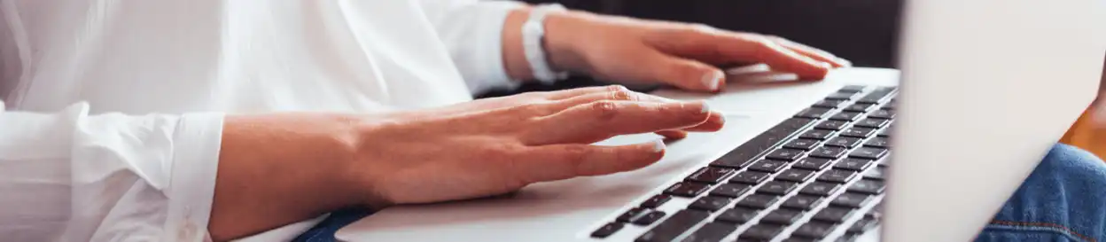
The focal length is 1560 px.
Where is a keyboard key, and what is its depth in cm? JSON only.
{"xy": [761, 144], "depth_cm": 79.6}
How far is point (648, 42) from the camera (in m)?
1.036
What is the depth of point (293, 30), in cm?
87.3
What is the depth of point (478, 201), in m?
0.727
